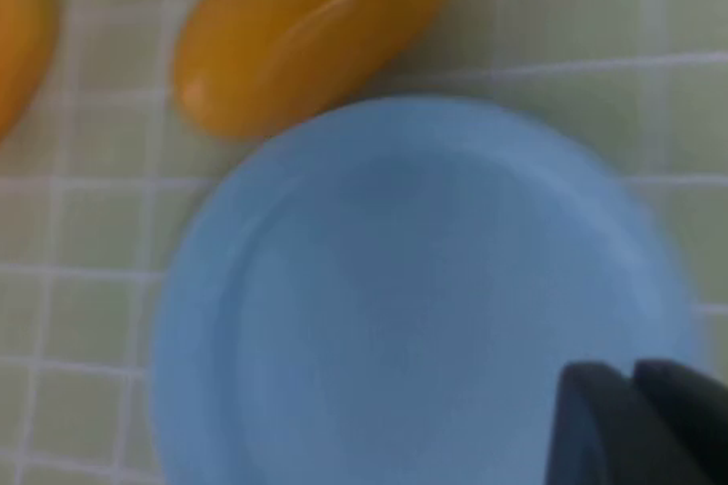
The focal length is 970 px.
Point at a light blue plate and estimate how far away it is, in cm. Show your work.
Pixel: (385, 289)
Endpoints: (154, 358), (703, 358)
Size in pixels = 703 - 154 = 549 px
Real size ≈ 18.7 cm
Distance from the camera = focal length × real size / size in pixels = 970 × 18.7 / 549 = 33.0 cm
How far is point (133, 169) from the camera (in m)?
0.41
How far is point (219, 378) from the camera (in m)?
0.36
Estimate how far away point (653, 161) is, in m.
0.32
